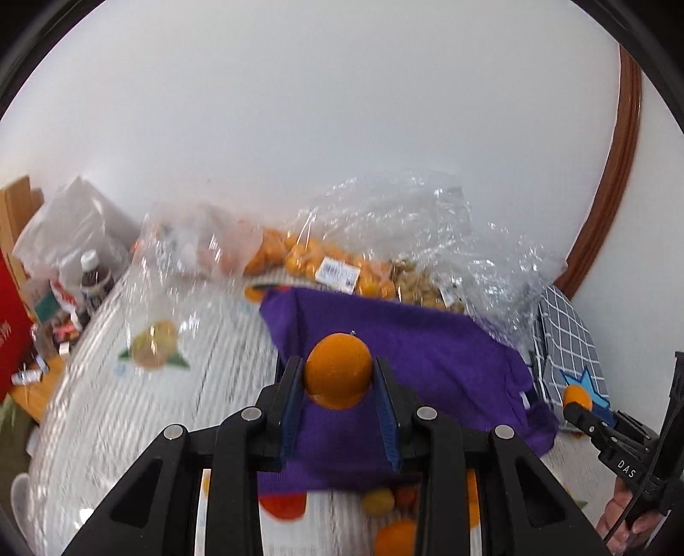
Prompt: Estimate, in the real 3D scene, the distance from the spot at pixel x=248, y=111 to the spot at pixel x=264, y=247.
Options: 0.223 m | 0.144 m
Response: 0.223 m

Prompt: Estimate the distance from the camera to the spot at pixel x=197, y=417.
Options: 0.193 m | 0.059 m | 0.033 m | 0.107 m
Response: 0.193 m

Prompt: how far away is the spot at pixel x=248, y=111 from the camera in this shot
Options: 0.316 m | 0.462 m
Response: 0.316 m

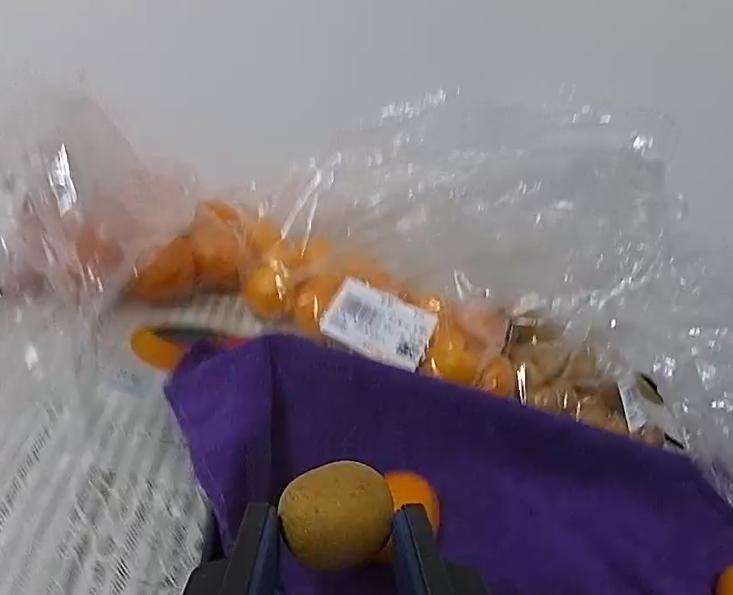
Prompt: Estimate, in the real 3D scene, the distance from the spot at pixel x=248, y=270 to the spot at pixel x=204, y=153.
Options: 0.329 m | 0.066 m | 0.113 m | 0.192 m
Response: 0.113 m

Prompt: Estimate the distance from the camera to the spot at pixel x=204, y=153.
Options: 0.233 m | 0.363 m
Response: 0.363 m

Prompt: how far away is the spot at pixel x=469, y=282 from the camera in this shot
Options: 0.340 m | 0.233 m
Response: 0.340 m

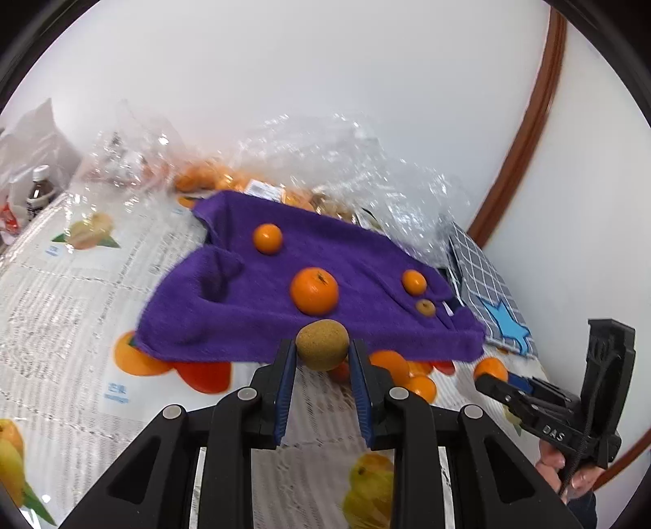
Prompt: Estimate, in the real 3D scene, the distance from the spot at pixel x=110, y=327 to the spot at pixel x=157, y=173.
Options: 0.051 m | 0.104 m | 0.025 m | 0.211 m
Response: 0.211 m

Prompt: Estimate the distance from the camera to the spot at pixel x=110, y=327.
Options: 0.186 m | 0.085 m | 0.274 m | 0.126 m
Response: 0.126 m

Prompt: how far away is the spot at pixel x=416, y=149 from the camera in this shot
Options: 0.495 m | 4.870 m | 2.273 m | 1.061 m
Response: 0.495 m

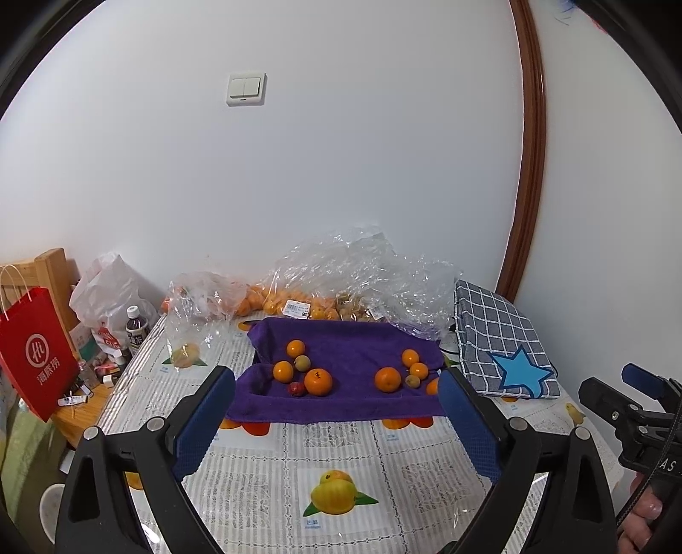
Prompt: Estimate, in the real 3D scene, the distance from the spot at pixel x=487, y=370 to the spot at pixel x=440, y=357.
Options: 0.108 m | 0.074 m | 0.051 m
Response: 0.108 m

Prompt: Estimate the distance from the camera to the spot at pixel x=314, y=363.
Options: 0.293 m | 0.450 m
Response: 0.450 m

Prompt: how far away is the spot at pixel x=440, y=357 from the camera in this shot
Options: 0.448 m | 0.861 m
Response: 0.448 m

